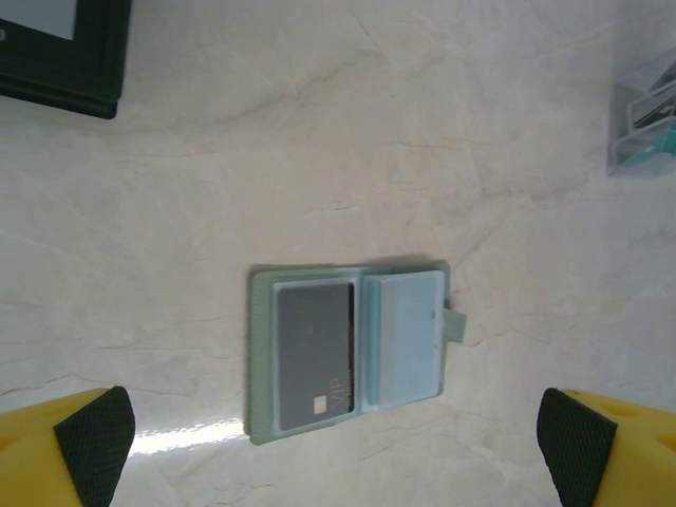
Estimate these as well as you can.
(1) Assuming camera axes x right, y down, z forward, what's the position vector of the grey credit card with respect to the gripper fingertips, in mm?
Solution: (-11, 26, 165)
